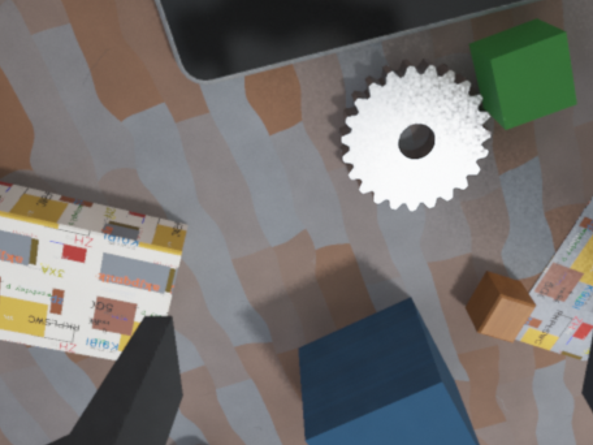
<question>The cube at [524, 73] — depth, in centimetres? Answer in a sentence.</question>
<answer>Looking through the camera, the cube at [524, 73] is about 22.8 centimetres away.</answer>
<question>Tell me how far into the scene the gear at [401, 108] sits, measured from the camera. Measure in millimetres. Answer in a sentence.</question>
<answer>The camera is separated from the gear at [401, 108] by 249 millimetres.</answer>
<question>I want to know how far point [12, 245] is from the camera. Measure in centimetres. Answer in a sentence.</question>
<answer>The range from the camera to point [12, 245] is 25.4 centimetres.</answer>
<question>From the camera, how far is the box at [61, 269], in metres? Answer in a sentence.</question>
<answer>The depth of the box at [61, 269] is 0.260 metres.</answer>
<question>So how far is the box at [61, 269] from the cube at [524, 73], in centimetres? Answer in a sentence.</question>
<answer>The distance separating the box at [61, 269] and the cube at [524, 73] is roughly 19.4 centimetres.</answer>
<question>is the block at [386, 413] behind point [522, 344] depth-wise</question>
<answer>no</answer>
